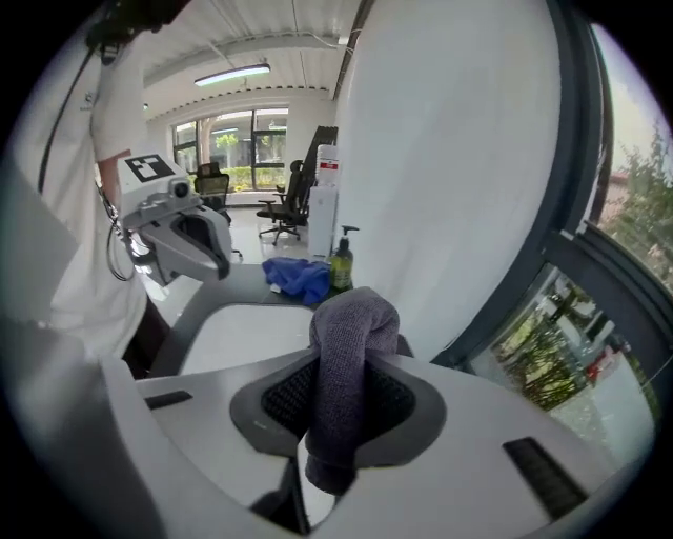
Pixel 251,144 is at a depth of 310.6 cm.
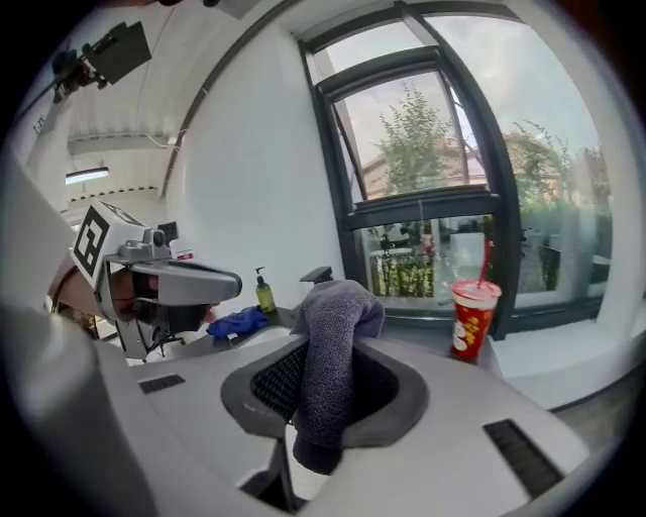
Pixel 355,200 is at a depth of 73.1 cm.
